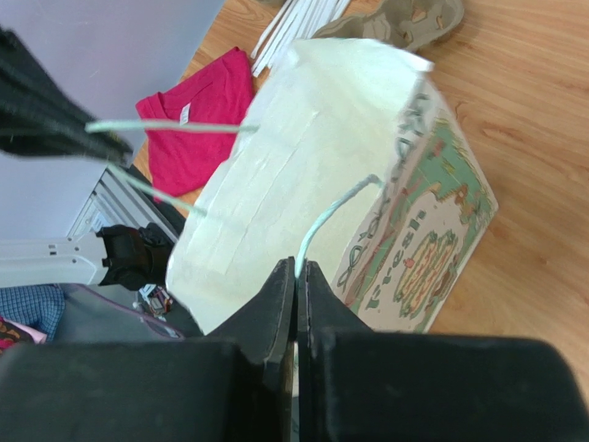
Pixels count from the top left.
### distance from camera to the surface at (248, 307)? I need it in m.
The surface at (248, 307) is at a depth of 0.095 m.

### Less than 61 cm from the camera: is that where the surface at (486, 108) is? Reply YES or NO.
YES.

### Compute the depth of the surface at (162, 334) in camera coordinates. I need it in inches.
The depth of the surface at (162, 334) is 26.8 in.

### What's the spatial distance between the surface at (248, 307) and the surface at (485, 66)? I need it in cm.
Between the surface at (248, 307) and the surface at (485, 66), the distance is 51.3 cm.

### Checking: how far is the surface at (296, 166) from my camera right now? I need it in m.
The distance between the lens and the surface at (296, 166) is 0.261 m.

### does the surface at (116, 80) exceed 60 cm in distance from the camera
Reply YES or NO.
YES.

